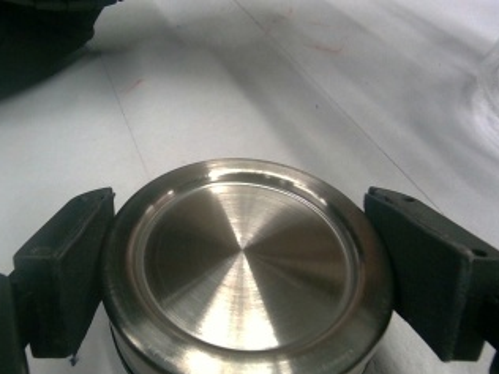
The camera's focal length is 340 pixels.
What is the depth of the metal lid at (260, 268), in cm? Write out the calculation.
Real size ≈ 6.3 cm
Edges: (105, 268), (389, 268)
Apparent size = 389 - 105 = 284 px
Distance = focal length × real size / apparent size = 340 × 6.3 / 284 = 7.5 cm
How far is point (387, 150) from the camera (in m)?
0.142
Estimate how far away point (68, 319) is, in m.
0.067
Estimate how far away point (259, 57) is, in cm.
18.3
